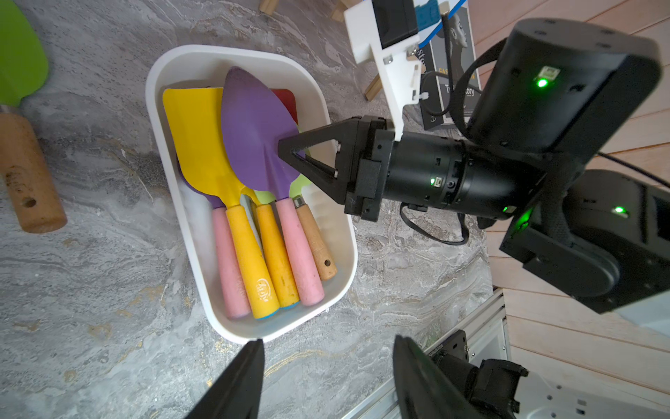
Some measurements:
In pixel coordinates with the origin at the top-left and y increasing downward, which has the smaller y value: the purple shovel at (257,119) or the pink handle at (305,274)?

The purple shovel.

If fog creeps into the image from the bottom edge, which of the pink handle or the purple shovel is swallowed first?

The pink handle.

